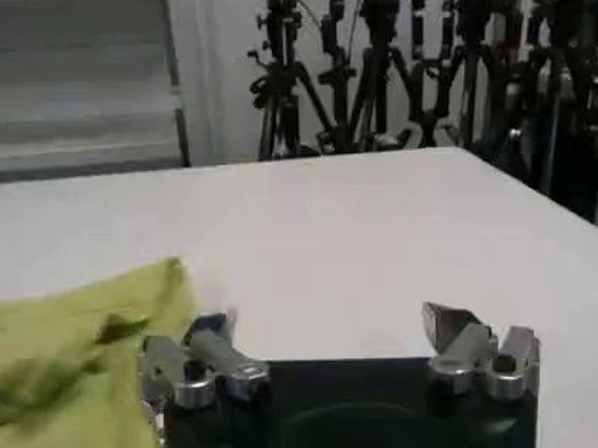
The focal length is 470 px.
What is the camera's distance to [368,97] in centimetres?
125.6

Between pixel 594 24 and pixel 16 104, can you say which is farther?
pixel 16 104

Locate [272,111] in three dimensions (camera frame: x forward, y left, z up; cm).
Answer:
(119.6, 6.5, 28.4)

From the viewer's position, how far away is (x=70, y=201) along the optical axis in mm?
592

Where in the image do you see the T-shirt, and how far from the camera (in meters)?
[19,354], 0.292 meters

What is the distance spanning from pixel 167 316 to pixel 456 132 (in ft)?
4.25

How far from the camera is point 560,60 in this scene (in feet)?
4.11

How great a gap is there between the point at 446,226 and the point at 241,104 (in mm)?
1277

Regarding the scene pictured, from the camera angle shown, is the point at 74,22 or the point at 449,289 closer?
the point at 449,289

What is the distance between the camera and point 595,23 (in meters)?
1.17

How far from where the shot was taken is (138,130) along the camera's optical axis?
1225 millimetres

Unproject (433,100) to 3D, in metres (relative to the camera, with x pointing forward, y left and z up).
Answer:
(1.447, -0.421, 0.386)

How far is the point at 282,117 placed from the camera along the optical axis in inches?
44.26

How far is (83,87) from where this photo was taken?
1.40 m

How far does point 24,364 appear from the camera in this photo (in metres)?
0.28

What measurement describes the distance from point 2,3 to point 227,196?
3.837ft

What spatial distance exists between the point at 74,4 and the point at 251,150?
668 millimetres

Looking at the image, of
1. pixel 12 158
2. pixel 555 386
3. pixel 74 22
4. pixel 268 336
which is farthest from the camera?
pixel 74 22
